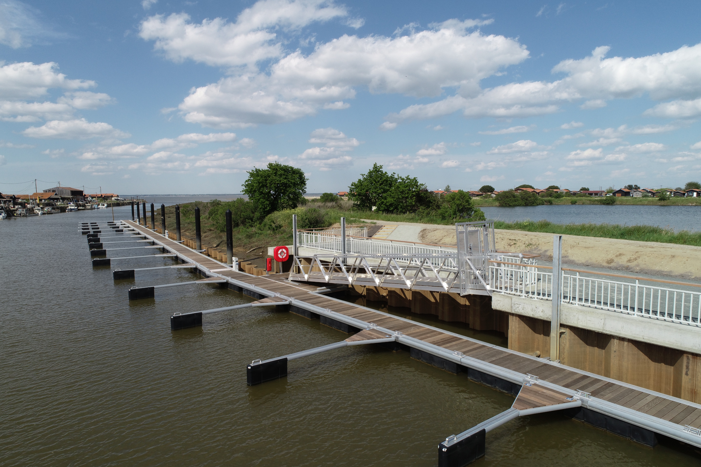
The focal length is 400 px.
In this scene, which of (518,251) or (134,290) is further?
(518,251)

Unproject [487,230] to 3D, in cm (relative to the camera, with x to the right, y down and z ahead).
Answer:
(383, -8, 1123)

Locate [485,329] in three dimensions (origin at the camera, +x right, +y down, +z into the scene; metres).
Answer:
(4.02, 2.87, 11.93)

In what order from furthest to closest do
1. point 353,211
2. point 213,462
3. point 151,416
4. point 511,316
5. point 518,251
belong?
point 353,211 → point 518,251 → point 511,316 → point 151,416 → point 213,462

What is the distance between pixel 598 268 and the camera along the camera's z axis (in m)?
15.2

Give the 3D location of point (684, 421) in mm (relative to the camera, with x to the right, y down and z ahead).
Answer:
(4997, 2815, 6012)

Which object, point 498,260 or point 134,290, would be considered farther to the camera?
point 134,290

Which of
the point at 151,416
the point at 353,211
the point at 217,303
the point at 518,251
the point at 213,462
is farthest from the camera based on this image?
the point at 353,211

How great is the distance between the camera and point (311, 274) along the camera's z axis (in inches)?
653

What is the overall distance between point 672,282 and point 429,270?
7528 mm

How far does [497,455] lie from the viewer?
249 inches

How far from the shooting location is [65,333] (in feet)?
40.8

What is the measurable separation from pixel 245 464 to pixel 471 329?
26.2 feet

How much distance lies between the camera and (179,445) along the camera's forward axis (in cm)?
673

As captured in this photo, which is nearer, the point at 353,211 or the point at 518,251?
the point at 518,251

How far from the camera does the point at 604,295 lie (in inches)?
387

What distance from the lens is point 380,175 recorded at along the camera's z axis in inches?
1575

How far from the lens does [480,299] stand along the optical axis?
1181 centimetres

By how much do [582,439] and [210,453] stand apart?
6.10 m

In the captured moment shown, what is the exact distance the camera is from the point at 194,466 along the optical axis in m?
6.18

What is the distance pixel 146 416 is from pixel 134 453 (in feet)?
3.67

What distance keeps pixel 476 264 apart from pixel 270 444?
6.76m

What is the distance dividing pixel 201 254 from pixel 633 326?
25.2m
